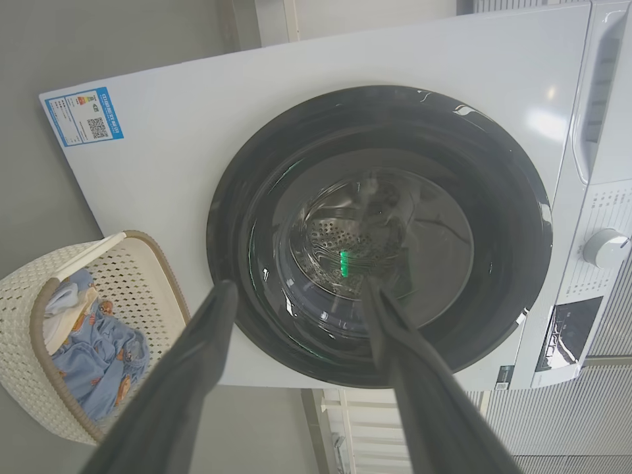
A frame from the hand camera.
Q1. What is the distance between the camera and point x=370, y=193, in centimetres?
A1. Point x=370, y=193 sits about 47.0 centimetres away.

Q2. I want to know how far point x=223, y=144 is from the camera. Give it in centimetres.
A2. About 42.4 centimetres.

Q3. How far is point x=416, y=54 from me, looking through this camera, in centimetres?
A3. Its depth is about 34.6 centimetres.

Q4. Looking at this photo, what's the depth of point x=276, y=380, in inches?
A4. It's 25.3 inches away.

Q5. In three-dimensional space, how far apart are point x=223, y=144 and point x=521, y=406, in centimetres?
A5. 186.1 centimetres or so.

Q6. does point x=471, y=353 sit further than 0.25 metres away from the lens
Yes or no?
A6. yes

